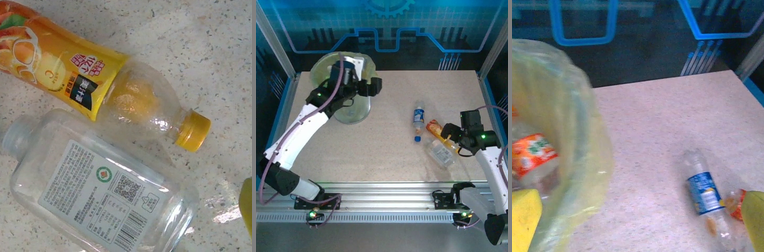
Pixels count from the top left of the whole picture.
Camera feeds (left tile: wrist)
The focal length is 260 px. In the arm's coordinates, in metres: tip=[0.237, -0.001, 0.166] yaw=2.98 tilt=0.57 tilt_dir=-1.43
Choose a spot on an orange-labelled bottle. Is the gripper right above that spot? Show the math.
Orange-labelled bottle: pixel (51, 62)
Going straight down, the gripper lands at: (136, 149)
Offset right in the picture ≈ -0.063 m
Offset up in the picture ≈ 0.069 m
Picture right, in the arm's axes = (cos(yaw), sin(yaw)) = (cos(2.98), sin(2.98)) = (-0.987, 0.161)
Picture up, in the arm's axes = (-sin(yaw), cos(yaw)) = (-0.161, -0.987)
Move = offset right * picture right + offset up * picture up = -0.063 * (-0.987, 0.161) + 0.069 * (-0.161, -0.987) = (0.051, -0.078) m
New position = tip + move = (0.237, -0.001) + (0.051, -0.078) = (0.288, -0.079) m
Length of the move = sqrt(0.051^2 + (-0.078)^2) = 0.093 m
Lined up (within 0.02 m)? 0.093 >= 0.02, so no
